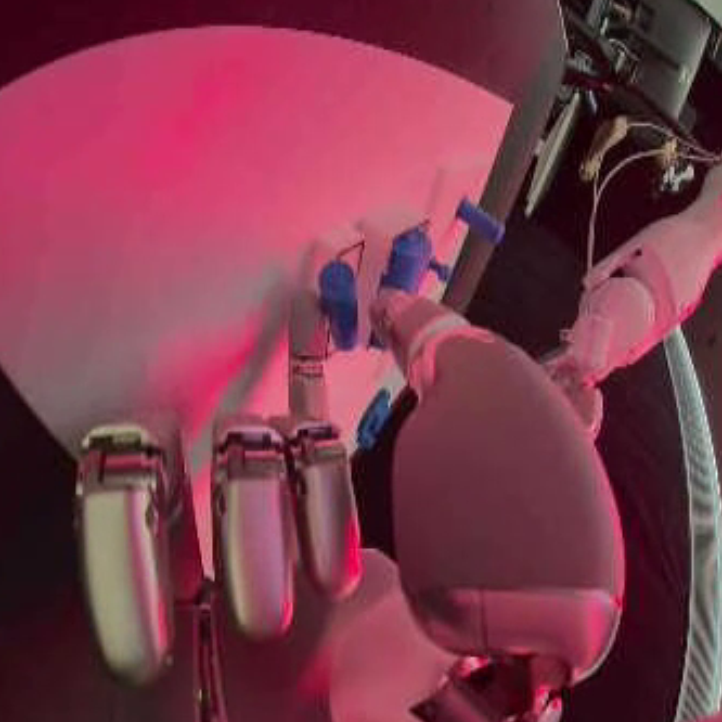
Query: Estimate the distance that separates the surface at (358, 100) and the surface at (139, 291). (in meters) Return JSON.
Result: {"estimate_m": 0.098}
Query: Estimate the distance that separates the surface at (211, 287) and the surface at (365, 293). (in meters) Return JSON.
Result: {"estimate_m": 0.084}
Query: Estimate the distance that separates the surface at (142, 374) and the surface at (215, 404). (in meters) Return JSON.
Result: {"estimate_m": 0.042}
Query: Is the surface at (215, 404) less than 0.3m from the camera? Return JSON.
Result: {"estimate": true}
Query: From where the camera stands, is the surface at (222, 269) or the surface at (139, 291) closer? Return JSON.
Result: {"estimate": "surface at (139, 291)"}
